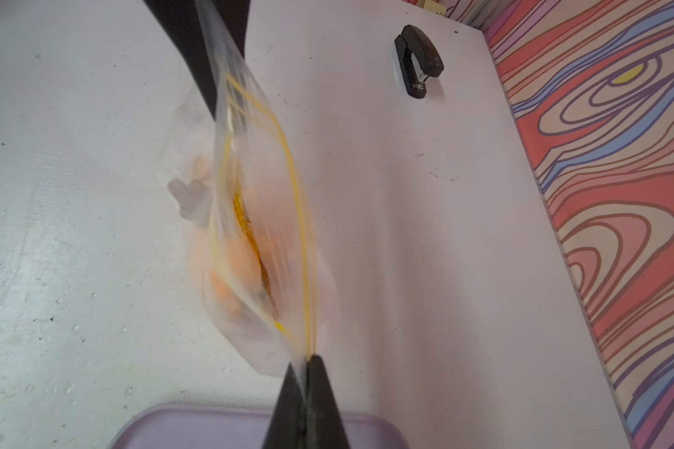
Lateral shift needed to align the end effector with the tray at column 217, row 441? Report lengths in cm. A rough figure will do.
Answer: Left: 7cm.
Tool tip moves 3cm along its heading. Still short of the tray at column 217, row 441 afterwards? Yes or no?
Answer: Yes.
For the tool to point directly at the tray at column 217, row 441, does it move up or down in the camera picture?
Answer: Down.
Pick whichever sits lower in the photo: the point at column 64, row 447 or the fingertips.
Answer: The point at column 64, row 447.
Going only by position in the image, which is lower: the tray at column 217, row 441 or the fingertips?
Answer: The tray at column 217, row 441.
